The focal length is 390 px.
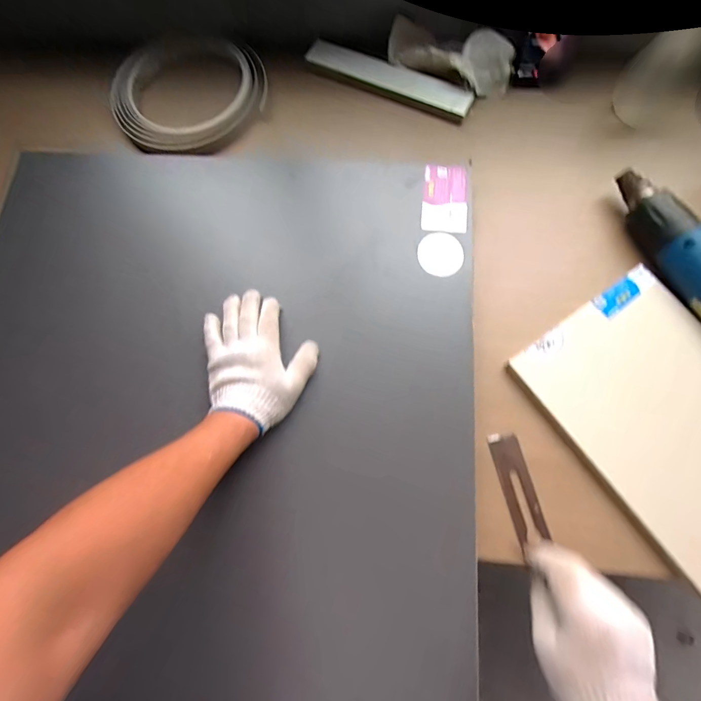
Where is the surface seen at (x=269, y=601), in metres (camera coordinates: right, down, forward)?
(-0.097, 0.299, 0.462)

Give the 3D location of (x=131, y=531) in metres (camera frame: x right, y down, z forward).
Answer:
(-0.168, 0.139, 0.300)

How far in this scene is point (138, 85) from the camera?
2.197 feet

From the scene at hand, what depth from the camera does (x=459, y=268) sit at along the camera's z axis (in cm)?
53.3

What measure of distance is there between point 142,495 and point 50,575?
2.99 inches

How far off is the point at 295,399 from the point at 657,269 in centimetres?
52.6

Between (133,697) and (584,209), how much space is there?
815mm

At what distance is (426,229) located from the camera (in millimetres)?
550

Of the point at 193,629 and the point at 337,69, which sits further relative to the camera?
the point at 337,69

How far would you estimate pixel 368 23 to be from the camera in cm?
80.5

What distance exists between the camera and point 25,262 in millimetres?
676

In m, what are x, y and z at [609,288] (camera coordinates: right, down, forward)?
(0.357, -0.086, 0.537)

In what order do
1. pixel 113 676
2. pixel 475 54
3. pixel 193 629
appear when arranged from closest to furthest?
pixel 113 676
pixel 193 629
pixel 475 54

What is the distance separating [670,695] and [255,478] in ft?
6.003

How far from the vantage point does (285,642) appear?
0.452 metres

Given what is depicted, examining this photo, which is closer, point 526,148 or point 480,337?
point 480,337

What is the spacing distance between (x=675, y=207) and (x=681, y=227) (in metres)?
0.033

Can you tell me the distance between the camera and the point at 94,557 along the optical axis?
0.273 m

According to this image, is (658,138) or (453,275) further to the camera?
(658,138)

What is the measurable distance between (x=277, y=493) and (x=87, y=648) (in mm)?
247

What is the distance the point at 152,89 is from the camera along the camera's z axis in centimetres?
68.8

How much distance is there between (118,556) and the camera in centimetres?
28.8

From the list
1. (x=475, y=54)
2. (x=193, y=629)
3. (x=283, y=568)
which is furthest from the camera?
(x=475, y=54)
